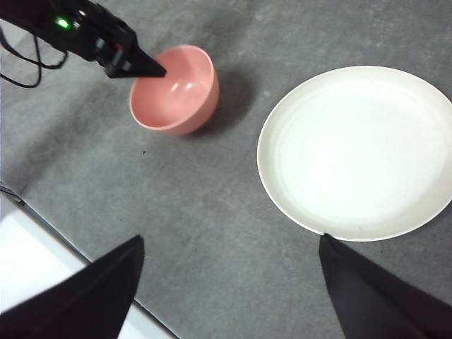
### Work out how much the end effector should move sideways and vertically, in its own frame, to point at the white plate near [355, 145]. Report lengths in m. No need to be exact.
0.13 right, then 0.03 down

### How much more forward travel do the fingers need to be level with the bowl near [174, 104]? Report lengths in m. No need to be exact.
0.35

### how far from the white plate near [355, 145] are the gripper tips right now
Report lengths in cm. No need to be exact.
27

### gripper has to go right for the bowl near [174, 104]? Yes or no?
No.

